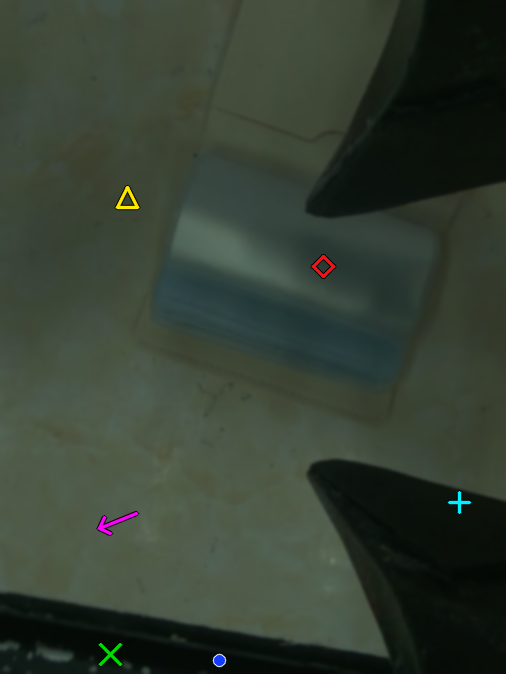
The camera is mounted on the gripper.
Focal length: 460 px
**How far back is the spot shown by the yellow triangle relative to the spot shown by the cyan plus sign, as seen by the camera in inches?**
By about 2.8 inches.

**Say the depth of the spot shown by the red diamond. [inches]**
Depth: 6.9 inches.

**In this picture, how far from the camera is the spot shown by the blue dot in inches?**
Roughly 7.2 inches.

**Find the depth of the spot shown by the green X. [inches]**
Maybe 7.1 inches.

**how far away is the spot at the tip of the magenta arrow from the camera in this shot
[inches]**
The camera is 7.2 inches from the spot at the tip of the magenta arrow.

